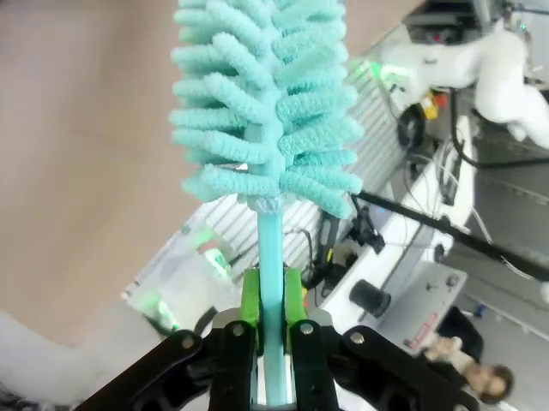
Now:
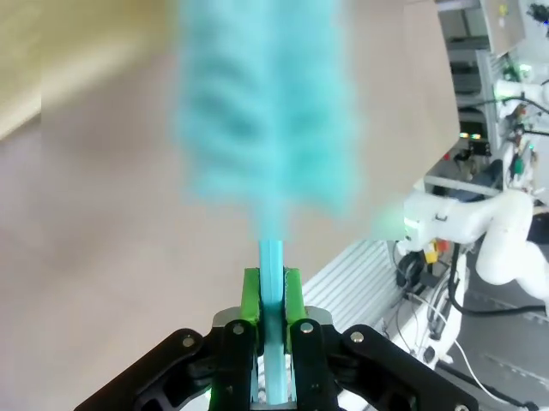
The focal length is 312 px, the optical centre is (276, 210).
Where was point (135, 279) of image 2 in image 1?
[111, 115]
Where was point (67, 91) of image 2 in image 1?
out of view
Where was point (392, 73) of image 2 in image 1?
out of view
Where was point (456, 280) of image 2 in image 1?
[461, 140]
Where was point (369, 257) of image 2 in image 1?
[364, 110]
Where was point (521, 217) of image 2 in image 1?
[513, 50]
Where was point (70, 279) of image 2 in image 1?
[46, 127]
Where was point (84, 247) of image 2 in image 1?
[57, 91]
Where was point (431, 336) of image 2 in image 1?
[443, 201]
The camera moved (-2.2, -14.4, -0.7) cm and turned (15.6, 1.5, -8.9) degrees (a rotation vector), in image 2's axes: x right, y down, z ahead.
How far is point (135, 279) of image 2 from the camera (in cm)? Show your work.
In image 1: (111, 115)
Lens distortion: too large to triangulate
Estimated depth ≈ 36.6 cm
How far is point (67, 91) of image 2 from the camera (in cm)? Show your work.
In image 1: out of view, so can't triangulate
Estimated depth ≈ 27.0 cm
